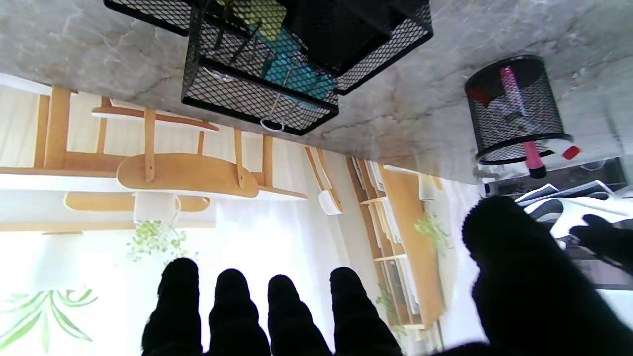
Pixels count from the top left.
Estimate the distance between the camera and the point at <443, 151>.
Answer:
58.2 cm
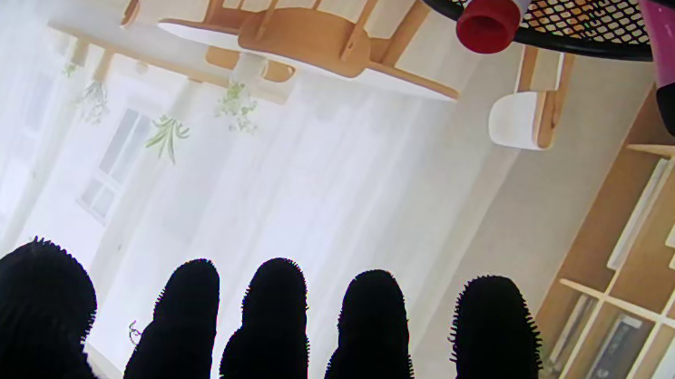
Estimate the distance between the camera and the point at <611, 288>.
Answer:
39.2 cm
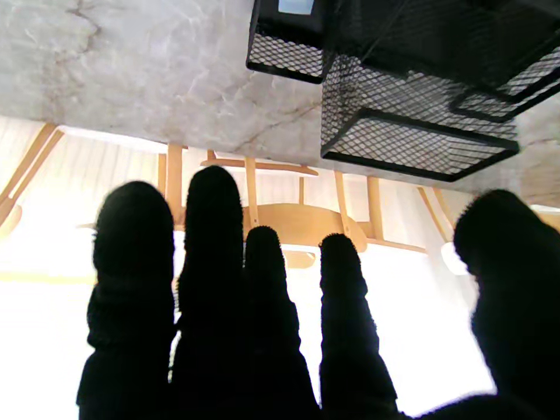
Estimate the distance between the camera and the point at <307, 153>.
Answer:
40.2 cm
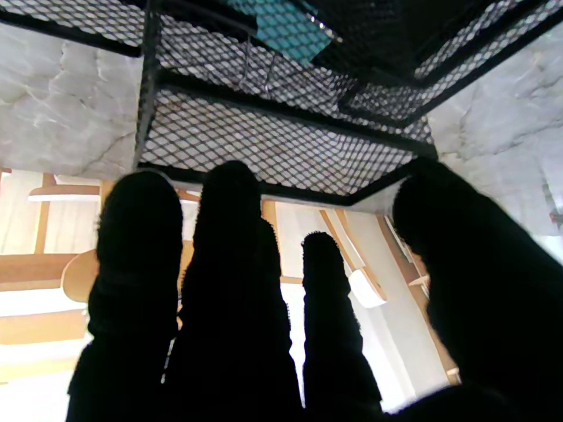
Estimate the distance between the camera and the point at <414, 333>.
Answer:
39.2 cm
